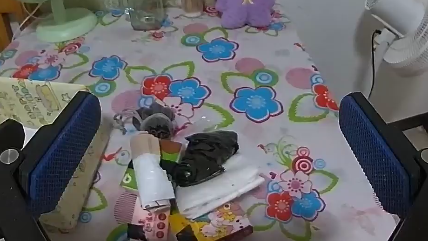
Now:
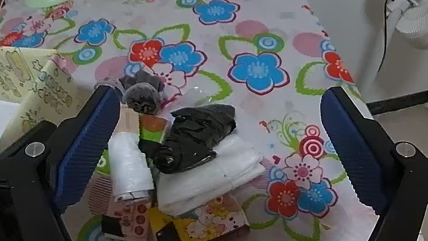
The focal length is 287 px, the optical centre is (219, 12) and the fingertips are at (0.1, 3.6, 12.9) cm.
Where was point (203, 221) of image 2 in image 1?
[215, 223]
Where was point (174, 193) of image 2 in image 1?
[192, 200]
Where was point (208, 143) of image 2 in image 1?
[218, 161]
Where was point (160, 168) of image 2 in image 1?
[179, 181]
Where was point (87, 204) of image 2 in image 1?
[112, 215]
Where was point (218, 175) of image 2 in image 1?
[227, 185]
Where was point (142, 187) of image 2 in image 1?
[165, 197]
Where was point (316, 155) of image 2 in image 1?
[306, 171]
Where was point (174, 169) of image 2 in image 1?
[190, 182]
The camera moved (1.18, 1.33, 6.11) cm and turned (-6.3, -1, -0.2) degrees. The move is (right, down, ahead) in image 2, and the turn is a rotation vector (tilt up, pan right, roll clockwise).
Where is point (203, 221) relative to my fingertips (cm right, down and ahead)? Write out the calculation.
In image 1: (215, 223)
Lens distortion: too large to triangulate
Depth ≈ 18.2 cm
Right of the camera ≈ -1.3 cm
Down from the camera ≈ 16.4 cm
From the fingertips = (right, down, depth) − fingertips = (-1.3, 16.4, 18.2) − (0.1, 3.6, 12.9) = (-1.4, 12.8, 5.3) cm
Between the fingers? no
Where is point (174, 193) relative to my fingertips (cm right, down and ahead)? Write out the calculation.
In image 1: (192, 200)
Lens distortion: too large to triangulate
Depth ≈ 18.3 cm
Right of the camera ≈ -3.4 cm
Down from the camera ≈ 13.6 cm
From the fingertips = (right, down, depth) − fingertips = (-3.4, 13.6, 18.3) − (0.1, 3.6, 12.9) = (-3.5, 10.0, 5.4) cm
Between the fingers? no
